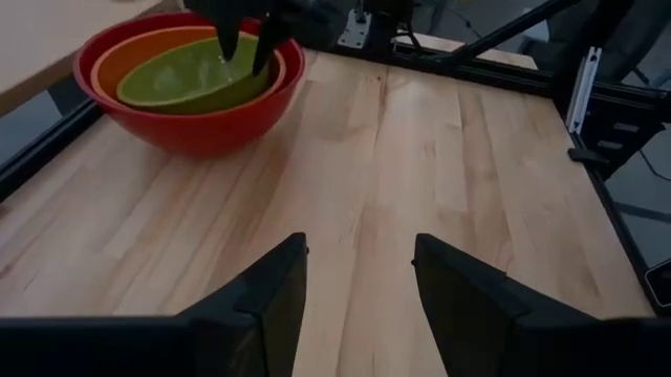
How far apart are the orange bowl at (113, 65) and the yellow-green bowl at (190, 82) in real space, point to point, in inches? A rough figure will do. About 3 inches apart.
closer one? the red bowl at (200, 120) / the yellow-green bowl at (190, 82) The red bowl is nearer.
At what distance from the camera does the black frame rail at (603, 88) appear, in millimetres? Depth: 686 millimetres.
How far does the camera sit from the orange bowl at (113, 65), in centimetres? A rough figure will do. Estimated at 41 centimetres.
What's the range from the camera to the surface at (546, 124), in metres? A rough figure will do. Looks like 0.61 metres.
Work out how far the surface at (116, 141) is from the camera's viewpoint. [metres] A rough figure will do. Looks like 0.45 metres.
